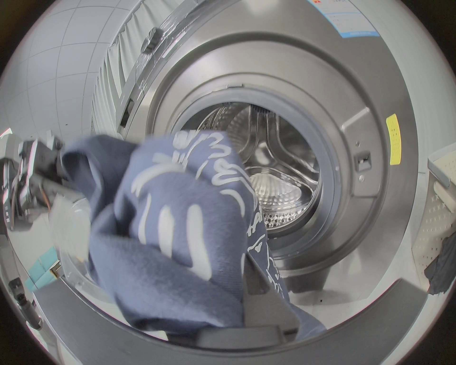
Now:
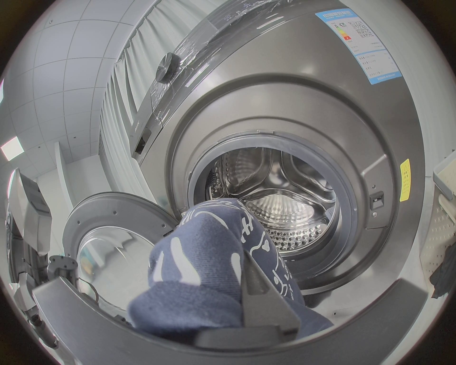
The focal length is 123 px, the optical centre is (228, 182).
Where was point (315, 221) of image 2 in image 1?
[302, 204]
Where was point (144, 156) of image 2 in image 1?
[127, 128]
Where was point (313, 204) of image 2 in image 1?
[300, 186]
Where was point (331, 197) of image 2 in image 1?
[318, 178]
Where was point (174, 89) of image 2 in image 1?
[155, 58]
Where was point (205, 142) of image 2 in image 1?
[181, 106]
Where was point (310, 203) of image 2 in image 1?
[297, 184]
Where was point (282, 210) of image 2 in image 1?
[269, 192]
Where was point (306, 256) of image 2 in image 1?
[289, 235]
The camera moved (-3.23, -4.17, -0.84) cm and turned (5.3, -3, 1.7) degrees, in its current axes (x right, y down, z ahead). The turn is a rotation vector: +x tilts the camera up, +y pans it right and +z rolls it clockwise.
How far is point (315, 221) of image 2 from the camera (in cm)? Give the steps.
In image 1: (302, 204)
Lens distortion: too large to triangulate
Depth by eye ≈ 42.4 cm
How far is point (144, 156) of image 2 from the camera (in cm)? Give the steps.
In image 1: (127, 128)
Lens distortion: too large to triangulate
Depth by eye ≈ 31.0 cm
